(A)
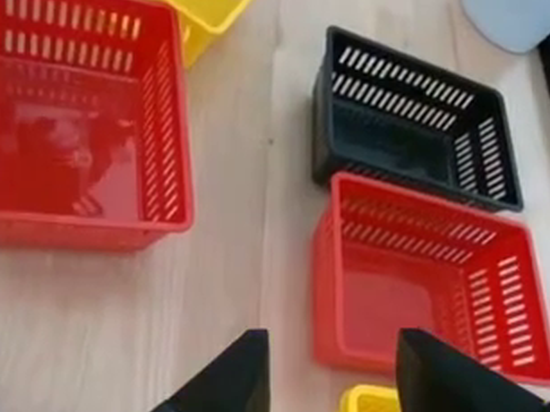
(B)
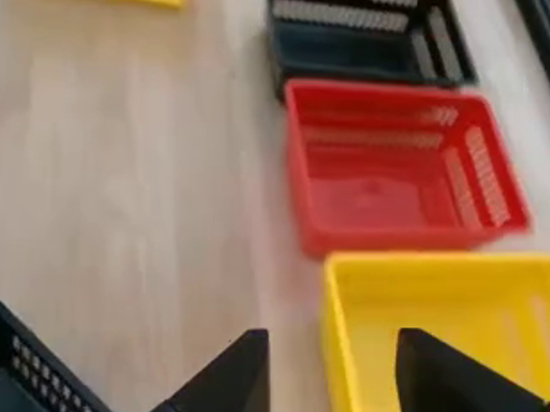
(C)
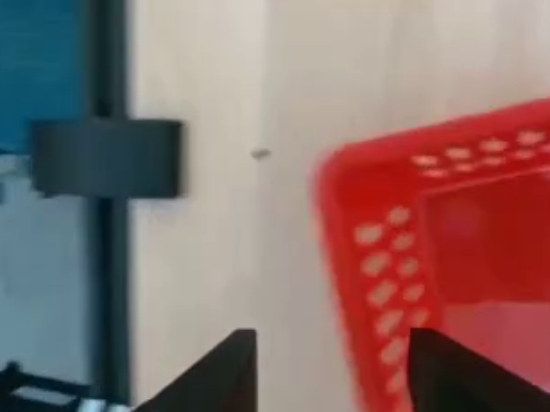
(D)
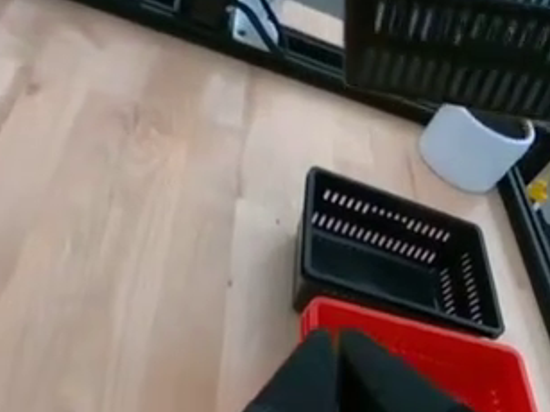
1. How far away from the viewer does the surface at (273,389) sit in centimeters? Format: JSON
{"value_cm": 7.6}
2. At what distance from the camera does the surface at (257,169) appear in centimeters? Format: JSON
{"value_cm": 51.5}
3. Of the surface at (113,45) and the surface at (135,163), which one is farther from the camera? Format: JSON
{"value": "surface at (113,45)"}
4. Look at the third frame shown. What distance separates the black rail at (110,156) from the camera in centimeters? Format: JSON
{"value_cm": 19.0}
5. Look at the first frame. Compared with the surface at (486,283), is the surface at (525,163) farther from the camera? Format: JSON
{"value": true}
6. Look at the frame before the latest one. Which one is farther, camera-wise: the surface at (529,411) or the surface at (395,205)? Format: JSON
{"value": "surface at (395,205)"}
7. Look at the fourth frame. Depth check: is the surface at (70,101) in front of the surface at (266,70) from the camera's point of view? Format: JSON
{"value": true}
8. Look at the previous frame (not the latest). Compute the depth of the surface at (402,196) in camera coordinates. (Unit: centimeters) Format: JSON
{"value_cm": 16.4}
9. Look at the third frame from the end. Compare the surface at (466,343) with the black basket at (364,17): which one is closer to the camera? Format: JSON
{"value": "surface at (466,343)"}
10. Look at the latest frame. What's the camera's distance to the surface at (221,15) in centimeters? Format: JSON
{"value_cm": 60.8}
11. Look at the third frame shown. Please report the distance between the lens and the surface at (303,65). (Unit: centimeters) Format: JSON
{"value_cm": 17.4}
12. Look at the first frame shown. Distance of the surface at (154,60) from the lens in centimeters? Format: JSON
{"value_cm": 36.9}
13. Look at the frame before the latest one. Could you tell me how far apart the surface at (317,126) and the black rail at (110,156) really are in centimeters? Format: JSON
{"value_cm": 6.8}
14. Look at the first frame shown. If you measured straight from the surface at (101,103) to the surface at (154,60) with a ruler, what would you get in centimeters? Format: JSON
{"value_cm": 4.3}
